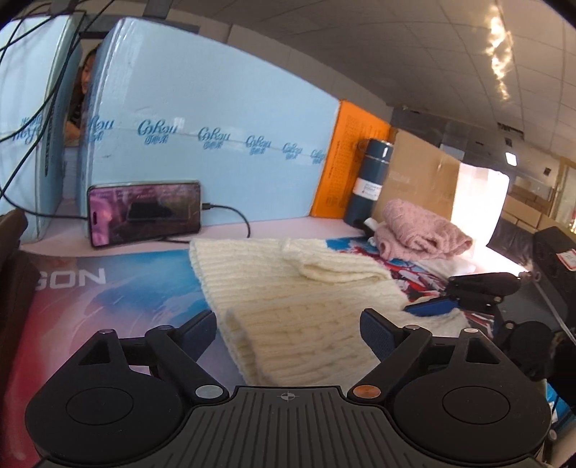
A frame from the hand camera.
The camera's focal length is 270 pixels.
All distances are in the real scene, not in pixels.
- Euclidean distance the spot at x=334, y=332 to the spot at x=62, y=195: 19.2 inches
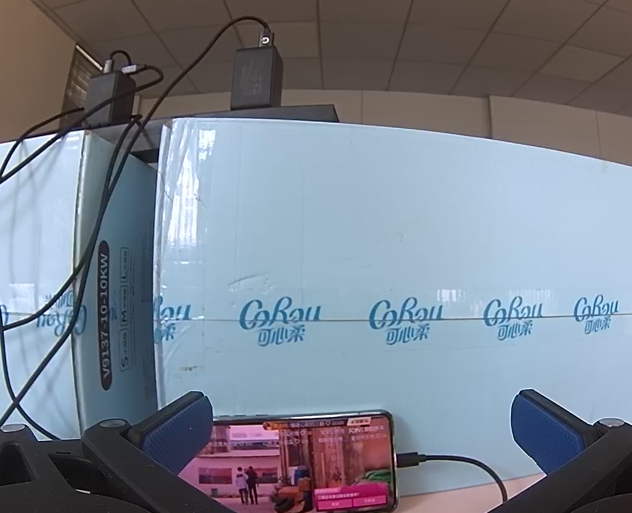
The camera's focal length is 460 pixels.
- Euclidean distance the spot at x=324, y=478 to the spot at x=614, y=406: 10.7 inches
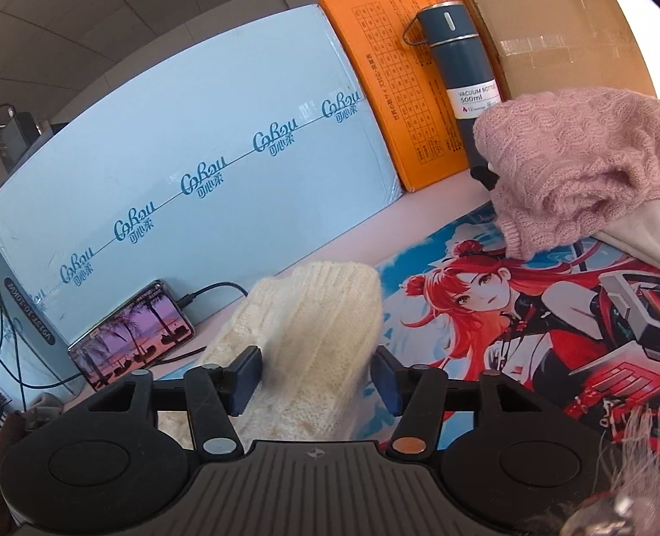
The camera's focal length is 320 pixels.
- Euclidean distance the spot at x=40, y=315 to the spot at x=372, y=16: 23.5 inches
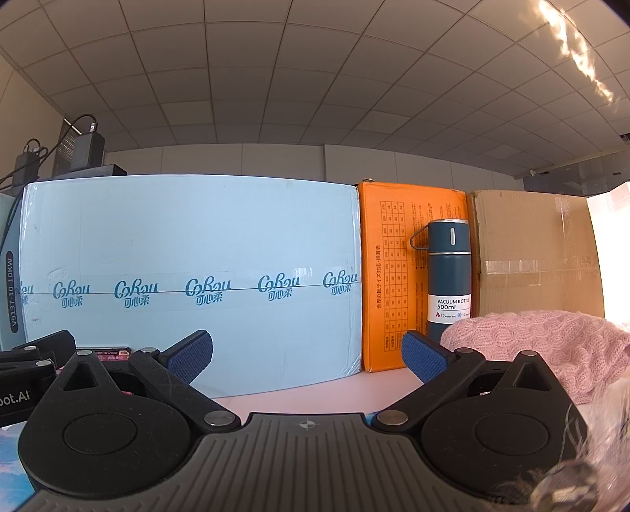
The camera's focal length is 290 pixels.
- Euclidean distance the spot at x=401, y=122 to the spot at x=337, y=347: 144.5 inches
